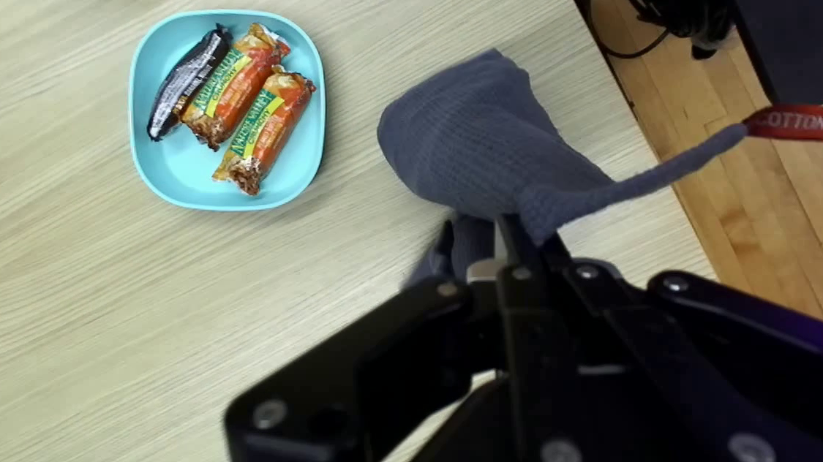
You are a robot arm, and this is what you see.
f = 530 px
### Can the hand, opened 4in, get around the light blue bowl?
No

### depth from camera for the light blue bowl
Report lengths in inches.
20.9in

